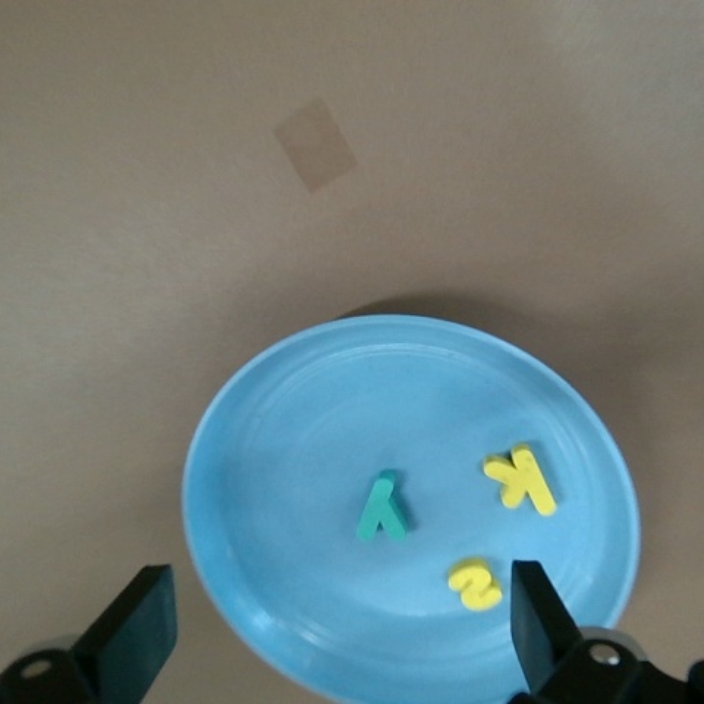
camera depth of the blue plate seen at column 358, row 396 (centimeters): 25.2
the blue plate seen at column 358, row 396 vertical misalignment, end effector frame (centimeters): up: 3.7
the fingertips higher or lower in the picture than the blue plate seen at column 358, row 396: lower
